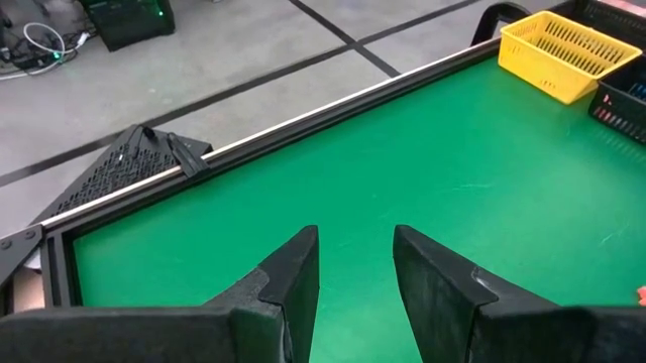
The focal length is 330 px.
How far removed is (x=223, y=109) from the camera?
6.509 ft

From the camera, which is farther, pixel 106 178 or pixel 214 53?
pixel 214 53

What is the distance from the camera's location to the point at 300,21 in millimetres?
2707

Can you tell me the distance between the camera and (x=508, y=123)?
45.9cm

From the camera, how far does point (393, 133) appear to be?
449 millimetres

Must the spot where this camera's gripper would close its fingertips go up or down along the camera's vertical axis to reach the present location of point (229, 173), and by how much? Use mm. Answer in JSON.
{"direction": "up", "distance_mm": 33}

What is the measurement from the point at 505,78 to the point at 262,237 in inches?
17.85

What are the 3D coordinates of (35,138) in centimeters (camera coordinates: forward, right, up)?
(184.5, -165.3, 26.5)

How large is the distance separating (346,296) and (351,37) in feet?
8.330

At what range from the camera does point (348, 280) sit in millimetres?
326

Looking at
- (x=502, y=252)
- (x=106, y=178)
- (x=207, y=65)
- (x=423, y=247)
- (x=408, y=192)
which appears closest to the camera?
(x=423, y=247)

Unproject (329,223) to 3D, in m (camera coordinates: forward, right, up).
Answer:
(0.367, 0.004, -0.043)

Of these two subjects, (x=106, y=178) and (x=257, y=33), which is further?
(x=257, y=33)

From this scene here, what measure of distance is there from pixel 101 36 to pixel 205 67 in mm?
895

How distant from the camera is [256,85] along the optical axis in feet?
7.034

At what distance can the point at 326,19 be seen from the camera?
2.725 metres

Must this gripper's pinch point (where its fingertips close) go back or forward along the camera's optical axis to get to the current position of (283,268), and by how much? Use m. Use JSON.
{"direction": "back", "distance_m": 0.036}

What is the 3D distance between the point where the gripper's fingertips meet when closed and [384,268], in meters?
0.238

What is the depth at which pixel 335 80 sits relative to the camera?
7.088 feet

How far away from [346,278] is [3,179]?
213.1cm

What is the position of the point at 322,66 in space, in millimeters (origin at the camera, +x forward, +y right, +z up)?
(2272, -25, 828)

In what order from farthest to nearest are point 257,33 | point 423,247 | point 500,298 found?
point 257,33 > point 423,247 > point 500,298

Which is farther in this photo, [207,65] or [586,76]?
[207,65]

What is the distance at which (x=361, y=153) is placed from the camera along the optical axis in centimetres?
42.7

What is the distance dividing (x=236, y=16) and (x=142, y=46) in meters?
0.806

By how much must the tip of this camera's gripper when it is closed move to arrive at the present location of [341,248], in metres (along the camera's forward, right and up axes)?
(0.238, 0.006, -0.048)

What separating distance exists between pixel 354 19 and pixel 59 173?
2338 mm
